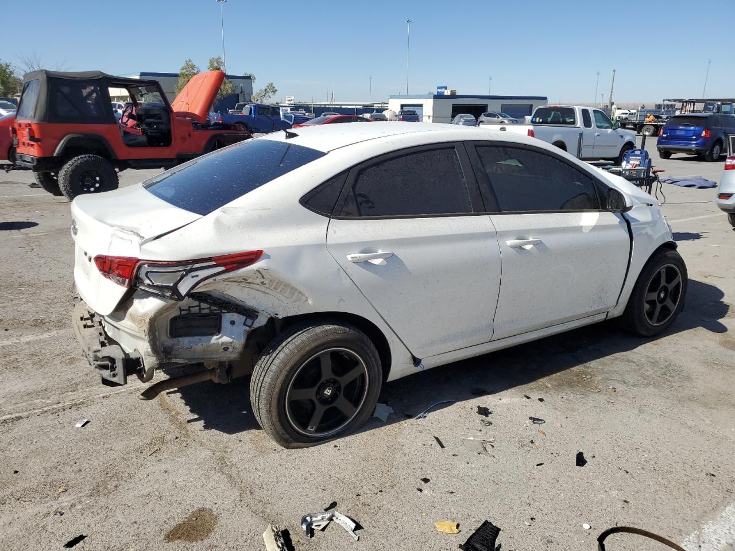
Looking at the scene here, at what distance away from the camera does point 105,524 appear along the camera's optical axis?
99.4 inches

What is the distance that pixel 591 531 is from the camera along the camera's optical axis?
2561 millimetres

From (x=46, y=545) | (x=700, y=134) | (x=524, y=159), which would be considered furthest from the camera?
(x=700, y=134)

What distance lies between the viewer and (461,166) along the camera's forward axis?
3453mm

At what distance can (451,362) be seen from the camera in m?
3.72

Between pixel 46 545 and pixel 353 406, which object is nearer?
pixel 46 545

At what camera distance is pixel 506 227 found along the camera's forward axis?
350cm

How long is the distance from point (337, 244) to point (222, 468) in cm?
129

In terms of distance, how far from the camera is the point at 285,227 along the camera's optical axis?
2.85m

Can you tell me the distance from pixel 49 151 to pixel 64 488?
8.65 metres

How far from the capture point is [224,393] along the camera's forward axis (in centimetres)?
368

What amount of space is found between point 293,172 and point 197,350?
104 centimetres

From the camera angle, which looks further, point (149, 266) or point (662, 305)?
point (662, 305)

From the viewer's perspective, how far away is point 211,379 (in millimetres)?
3049

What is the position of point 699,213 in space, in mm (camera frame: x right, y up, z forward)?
(6043, 1125, 10445)

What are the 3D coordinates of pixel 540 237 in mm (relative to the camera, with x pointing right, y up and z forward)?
(1097, 238, 3631)

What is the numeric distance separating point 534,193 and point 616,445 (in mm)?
1616

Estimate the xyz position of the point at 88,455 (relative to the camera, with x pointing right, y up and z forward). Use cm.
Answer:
(-146, -94, 300)

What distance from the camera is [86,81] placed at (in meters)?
10.2

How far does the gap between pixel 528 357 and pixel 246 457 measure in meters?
2.29

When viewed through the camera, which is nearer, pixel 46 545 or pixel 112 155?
pixel 46 545

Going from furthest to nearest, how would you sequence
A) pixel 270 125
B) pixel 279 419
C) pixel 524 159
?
pixel 270 125 → pixel 524 159 → pixel 279 419

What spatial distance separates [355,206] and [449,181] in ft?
2.18
